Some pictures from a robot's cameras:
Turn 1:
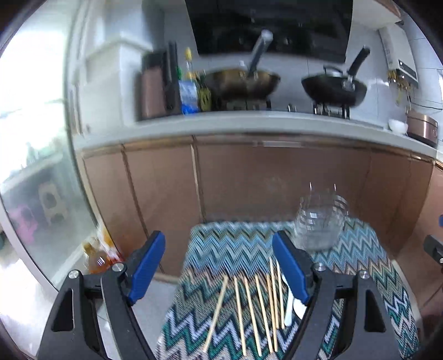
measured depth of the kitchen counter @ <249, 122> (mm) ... 405
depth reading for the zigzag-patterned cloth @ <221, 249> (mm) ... 439
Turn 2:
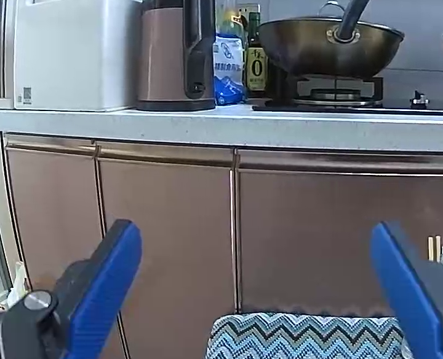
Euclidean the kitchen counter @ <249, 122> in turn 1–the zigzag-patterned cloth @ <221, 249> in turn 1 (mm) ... 341
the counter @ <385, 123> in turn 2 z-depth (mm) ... 489
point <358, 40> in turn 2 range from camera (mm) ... 622
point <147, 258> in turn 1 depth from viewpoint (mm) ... 84
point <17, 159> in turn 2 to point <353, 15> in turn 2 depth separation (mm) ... 189
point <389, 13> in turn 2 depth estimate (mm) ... 921
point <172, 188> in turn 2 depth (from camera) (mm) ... 618
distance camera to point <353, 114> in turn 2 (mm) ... 555
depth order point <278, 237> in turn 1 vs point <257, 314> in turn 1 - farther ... point <257, 314> in turn 1
